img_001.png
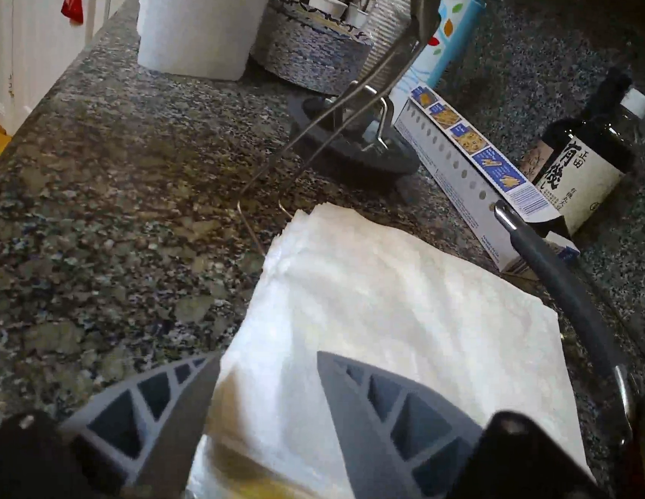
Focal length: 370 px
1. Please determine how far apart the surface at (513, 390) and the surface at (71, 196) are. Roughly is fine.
0.27 meters
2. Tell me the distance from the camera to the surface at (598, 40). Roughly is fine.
0.46 meters
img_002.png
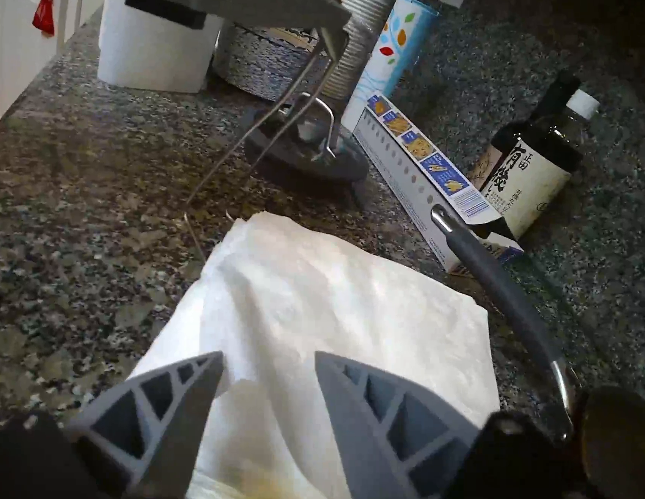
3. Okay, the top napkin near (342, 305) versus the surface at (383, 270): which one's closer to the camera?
The top napkin near (342, 305)
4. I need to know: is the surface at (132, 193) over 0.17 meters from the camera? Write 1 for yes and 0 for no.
1
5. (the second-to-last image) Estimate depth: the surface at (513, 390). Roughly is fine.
0.17 meters
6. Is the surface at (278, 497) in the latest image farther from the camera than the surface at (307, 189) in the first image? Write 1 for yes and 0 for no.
0
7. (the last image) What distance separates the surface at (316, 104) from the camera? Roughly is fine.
0.38 meters
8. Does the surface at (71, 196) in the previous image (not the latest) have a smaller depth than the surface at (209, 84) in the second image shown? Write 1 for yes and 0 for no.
1
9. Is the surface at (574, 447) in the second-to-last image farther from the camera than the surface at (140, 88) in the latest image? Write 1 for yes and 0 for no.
0
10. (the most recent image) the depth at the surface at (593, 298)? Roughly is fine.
0.42 meters
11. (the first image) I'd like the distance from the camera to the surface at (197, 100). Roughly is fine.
0.38 meters
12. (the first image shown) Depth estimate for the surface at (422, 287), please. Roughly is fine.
0.20 meters
